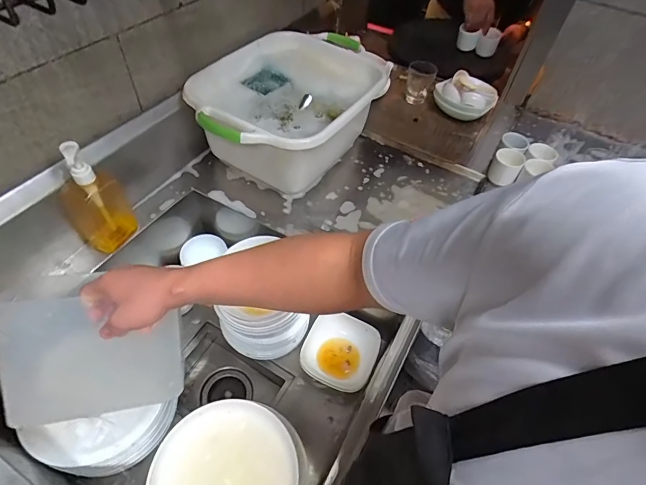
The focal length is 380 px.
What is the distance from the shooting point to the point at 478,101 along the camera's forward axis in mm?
1032

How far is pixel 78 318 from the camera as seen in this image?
51.2cm

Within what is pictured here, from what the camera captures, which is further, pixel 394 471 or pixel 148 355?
pixel 148 355

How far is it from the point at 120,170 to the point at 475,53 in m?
1.192

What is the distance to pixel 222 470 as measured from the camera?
61.4 centimetres

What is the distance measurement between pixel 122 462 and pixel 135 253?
424 mm

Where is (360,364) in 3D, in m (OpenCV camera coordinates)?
(0.082, 0.264, 0.829)

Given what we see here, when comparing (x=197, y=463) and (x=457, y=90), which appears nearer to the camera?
(x=197, y=463)

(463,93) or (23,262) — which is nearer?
(23,262)

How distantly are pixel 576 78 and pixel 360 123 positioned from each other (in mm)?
595

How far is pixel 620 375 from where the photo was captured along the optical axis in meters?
0.163

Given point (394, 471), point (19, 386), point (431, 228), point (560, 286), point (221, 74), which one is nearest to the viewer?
point (560, 286)

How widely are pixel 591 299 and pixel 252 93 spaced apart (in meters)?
0.836

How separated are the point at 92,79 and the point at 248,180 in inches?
13.78

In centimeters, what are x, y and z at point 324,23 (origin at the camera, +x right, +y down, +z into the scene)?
(0.4, -69.3, 121.1)

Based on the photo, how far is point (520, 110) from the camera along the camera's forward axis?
1.157m

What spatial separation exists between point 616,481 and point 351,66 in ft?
3.057

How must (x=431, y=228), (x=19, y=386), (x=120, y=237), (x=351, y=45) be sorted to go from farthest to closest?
(x=351, y=45) → (x=120, y=237) → (x=19, y=386) → (x=431, y=228)

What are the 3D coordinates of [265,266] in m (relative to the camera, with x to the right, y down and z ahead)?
(-0.066, 0.027, 0.443)

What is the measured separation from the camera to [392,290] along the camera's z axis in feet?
1.158

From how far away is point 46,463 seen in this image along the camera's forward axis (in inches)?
23.68

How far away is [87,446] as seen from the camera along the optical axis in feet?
2.022

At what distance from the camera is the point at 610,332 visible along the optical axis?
0.171 meters
